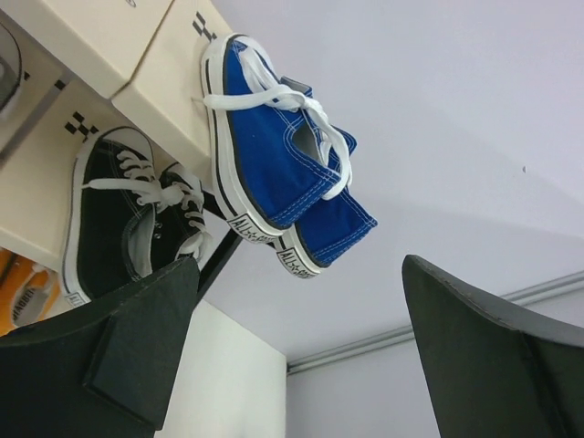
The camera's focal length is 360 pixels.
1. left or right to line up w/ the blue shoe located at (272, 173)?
left
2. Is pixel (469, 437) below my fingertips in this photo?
yes
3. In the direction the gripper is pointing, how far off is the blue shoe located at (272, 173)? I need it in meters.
0.09 meters
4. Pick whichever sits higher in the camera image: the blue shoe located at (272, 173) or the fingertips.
the blue shoe located at (272, 173)
